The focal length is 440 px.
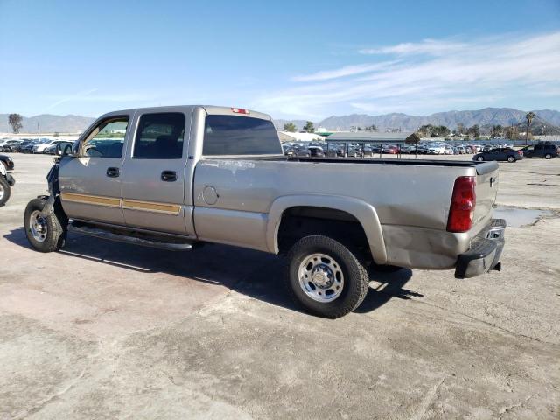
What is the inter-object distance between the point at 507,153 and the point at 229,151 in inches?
1602

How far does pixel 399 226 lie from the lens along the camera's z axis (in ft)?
11.9

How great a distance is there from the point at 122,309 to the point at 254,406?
2063 mm

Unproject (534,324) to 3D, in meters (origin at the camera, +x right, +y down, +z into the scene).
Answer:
(2.36, 1.06, 4.05)

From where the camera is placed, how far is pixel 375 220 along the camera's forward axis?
145 inches

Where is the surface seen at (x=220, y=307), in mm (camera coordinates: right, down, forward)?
(-590, 975, 4359)

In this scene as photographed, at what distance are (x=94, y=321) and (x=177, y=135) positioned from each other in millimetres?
2161

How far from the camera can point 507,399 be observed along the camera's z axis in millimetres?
2875

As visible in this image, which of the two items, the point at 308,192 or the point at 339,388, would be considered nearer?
the point at 339,388

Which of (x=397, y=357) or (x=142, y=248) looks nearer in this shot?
(x=397, y=357)

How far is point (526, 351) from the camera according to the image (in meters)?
3.54

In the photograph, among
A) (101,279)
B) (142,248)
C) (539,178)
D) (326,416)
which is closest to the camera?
(326,416)

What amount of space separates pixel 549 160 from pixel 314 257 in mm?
45186

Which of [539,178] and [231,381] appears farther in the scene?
[539,178]

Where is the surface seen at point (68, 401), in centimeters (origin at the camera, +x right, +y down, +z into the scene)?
(-135, 122, 278)

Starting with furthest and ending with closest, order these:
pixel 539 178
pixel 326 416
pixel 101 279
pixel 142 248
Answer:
pixel 539 178, pixel 142 248, pixel 101 279, pixel 326 416

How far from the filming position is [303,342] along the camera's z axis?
3.63m

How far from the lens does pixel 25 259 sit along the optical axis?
236 inches

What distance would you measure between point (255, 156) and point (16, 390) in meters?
3.49

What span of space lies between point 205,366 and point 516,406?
212cm

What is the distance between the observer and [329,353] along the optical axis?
345 cm

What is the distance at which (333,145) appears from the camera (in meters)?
68.6

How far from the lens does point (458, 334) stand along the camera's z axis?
12.6 ft
